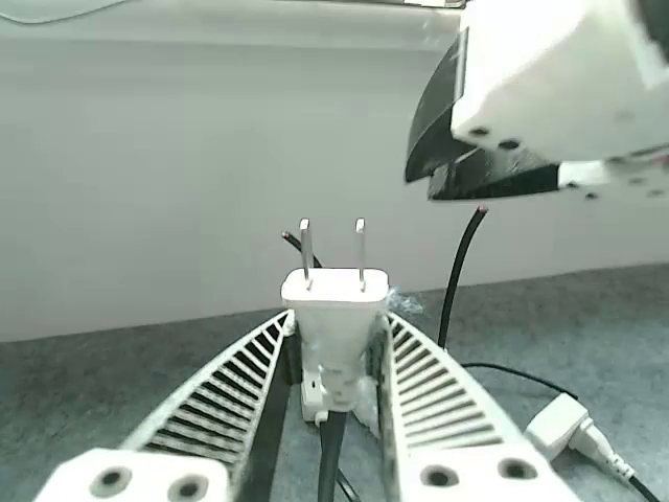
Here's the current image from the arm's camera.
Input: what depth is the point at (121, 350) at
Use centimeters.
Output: 39.9 cm.
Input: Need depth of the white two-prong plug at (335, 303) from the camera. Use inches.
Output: 4.7 in.
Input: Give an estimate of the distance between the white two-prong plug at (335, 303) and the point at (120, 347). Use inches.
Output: 13.5 in.
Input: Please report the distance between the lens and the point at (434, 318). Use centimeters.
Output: 46.1 cm.
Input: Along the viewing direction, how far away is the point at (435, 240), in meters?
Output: 0.487 m.
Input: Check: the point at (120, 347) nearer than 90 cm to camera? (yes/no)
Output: Yes.
